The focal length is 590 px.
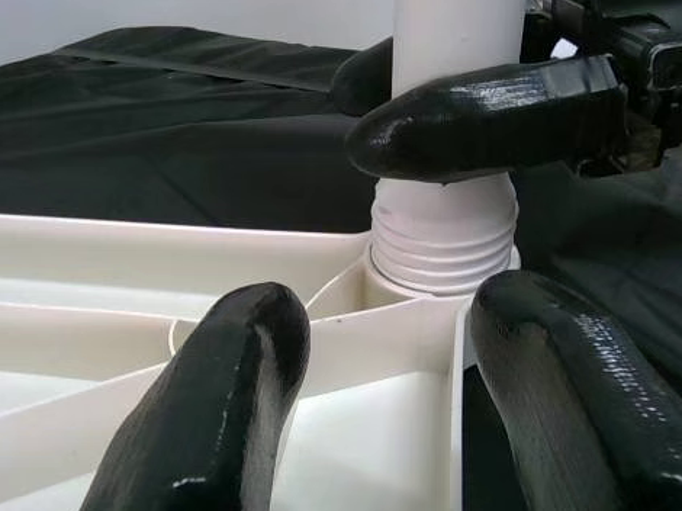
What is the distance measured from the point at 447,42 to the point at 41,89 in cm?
47.7

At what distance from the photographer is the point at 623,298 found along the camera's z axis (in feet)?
0.80

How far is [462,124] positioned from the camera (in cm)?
13.4

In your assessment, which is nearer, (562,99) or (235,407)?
(235,407)

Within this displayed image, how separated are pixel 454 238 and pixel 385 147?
0.05 metres

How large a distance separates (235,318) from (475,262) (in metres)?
0.11

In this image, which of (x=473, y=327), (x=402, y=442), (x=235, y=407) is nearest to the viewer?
(x=235, y=407)

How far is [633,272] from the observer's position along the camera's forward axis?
25.4 centimetres

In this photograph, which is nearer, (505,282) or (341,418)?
(505,282)

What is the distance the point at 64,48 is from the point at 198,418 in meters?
0.61

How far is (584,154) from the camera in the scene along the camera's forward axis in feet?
0.48

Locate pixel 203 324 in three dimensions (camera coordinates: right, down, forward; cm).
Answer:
(-2.0, 1.0, 8.4)

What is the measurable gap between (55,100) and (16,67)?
0.07 m

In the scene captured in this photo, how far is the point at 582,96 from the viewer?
0.443 feet

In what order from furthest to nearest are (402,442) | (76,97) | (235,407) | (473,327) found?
(76,97)
(402,442)
(473,327)
(235,407)

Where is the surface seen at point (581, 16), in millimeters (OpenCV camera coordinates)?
(64, -64, 155)

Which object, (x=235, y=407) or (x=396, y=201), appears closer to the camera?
(x=235, y=407)

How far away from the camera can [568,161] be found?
149 mm

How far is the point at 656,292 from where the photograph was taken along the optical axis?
24.3cm

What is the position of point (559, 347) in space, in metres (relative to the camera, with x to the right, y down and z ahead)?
(0.026, 0.011, 0.069)

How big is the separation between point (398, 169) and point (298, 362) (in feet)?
0.20

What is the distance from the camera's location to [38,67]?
0.54 meters

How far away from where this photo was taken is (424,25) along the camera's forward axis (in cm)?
15.0
